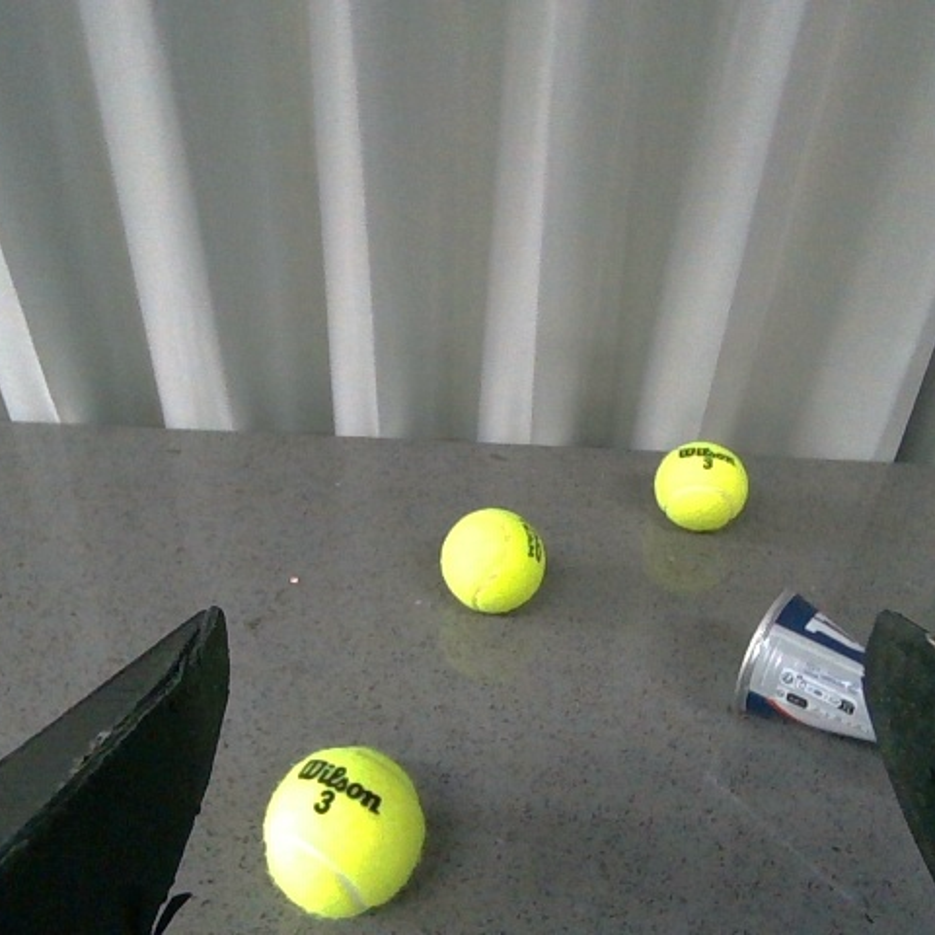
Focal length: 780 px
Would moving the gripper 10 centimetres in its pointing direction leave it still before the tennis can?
yes
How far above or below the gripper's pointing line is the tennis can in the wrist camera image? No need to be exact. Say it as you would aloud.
down: twenty-one centimetres
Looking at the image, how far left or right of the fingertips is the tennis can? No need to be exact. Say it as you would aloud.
right: sixteen centimetres
